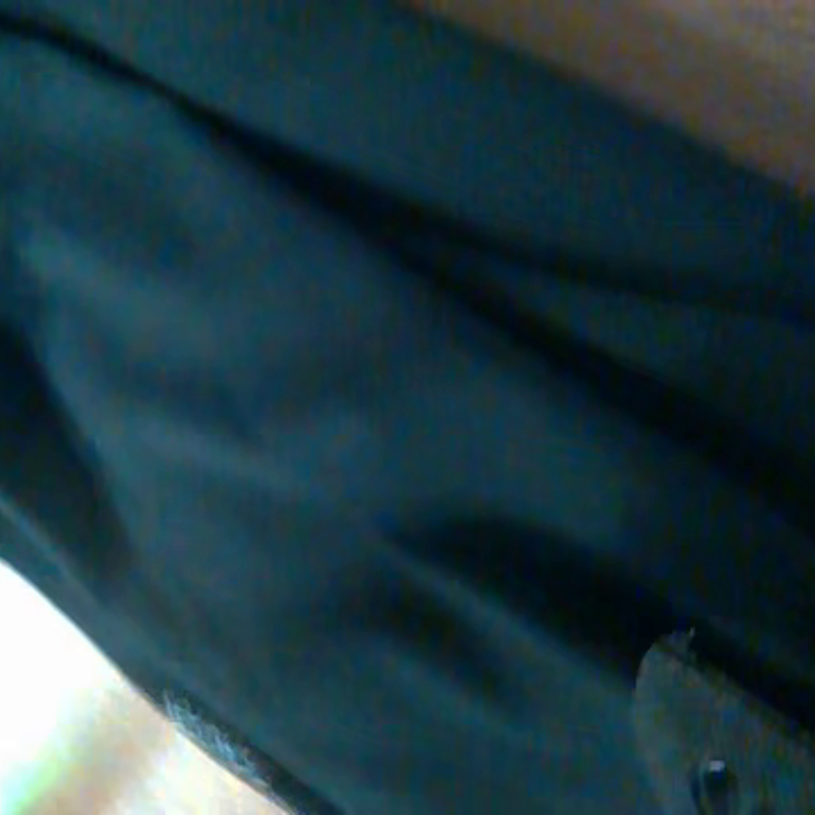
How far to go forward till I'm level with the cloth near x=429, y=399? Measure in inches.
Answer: 2.4
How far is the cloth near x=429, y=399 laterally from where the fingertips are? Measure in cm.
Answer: right: 2.5
